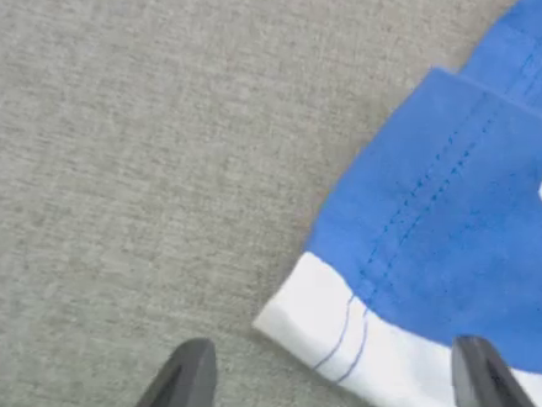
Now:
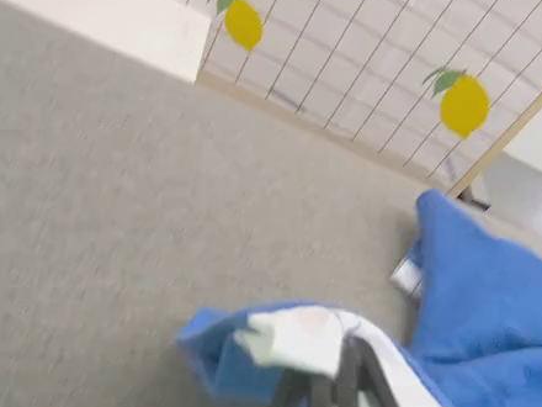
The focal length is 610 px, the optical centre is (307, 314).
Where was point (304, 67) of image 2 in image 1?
out of view
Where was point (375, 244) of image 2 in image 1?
out of view
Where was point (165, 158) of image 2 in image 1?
out of view
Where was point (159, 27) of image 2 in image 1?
out of view
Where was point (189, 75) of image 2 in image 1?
out of view
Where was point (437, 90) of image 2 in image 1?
out of view
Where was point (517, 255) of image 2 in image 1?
out of view
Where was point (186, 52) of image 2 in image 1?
out of view
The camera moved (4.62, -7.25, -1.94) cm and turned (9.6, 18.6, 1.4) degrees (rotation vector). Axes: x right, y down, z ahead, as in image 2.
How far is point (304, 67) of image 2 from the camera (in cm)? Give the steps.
Same point in image 1: out of view, so can't triangulate
Depth: about 85.0 cm
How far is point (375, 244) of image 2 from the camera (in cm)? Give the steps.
Same point in image 1: out of view, so can't triangulate
Depth: about 34.1 cm
